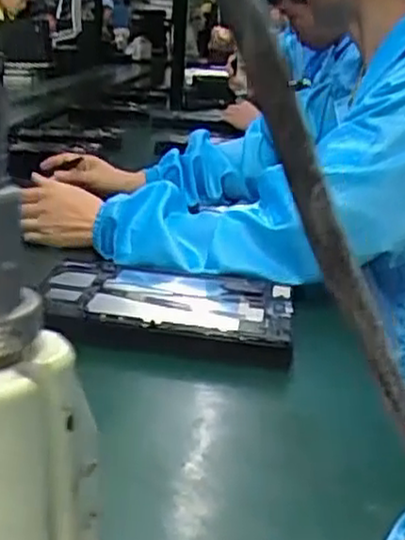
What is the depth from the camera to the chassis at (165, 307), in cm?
68.1
